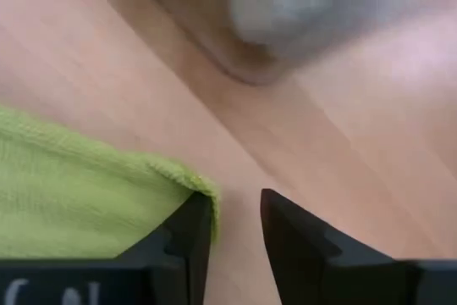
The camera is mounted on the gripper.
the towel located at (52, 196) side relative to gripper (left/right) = left
